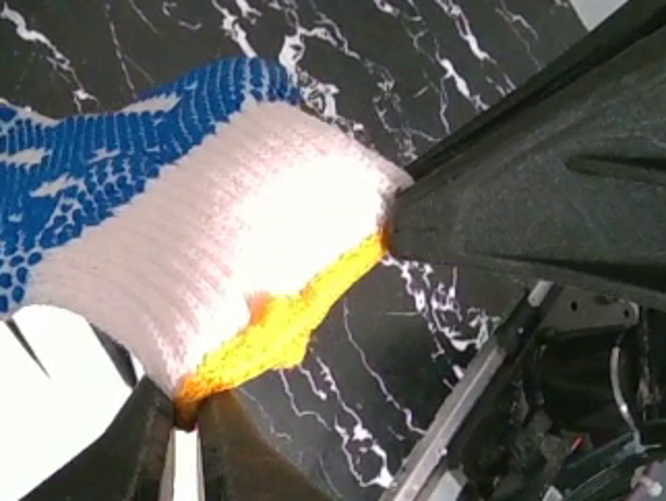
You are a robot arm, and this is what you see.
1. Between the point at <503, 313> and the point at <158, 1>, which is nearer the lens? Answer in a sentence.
When the point at <158, 1> and the point at <503, 313> are compared by distance to the camera, the closer is the point at <158, 1>.
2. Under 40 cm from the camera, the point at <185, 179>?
yes
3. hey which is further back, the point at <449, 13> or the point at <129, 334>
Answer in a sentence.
Out of the point at <449, 13> and the point at <129, 334>, the one further from the camera is the point at <449, 13>.
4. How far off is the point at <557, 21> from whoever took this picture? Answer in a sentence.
The camera is separated from the point at <557, 21> by 62.3 cm.
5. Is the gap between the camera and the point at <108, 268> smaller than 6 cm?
no
